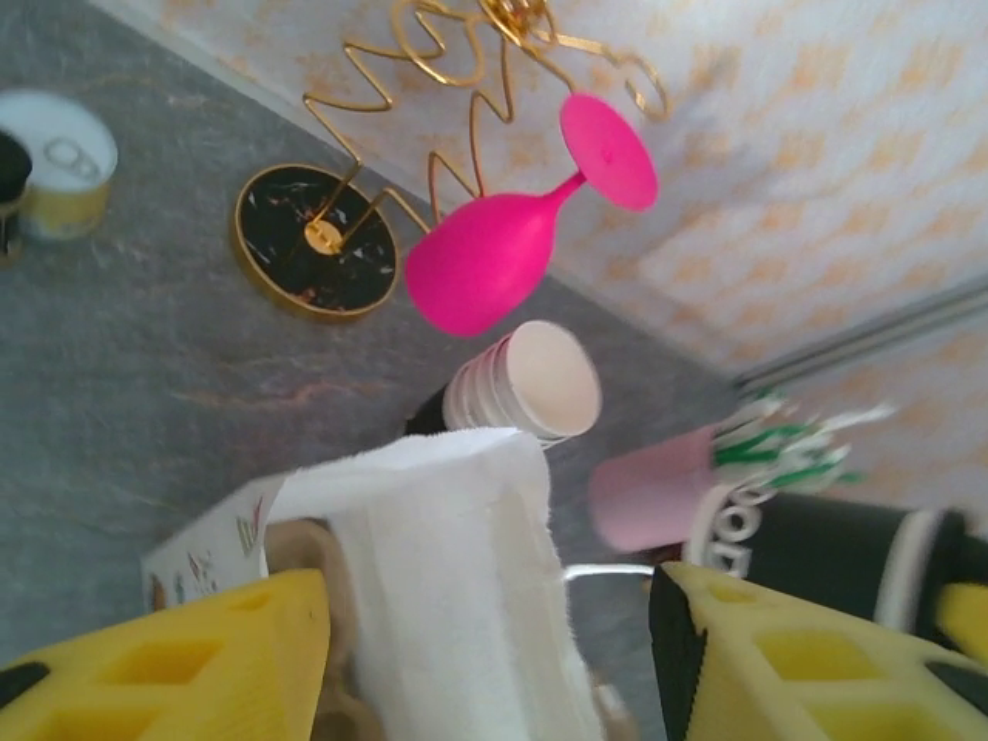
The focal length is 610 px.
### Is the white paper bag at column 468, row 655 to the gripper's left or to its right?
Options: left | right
left

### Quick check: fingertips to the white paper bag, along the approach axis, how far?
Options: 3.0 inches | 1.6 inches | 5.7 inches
5.7 inches

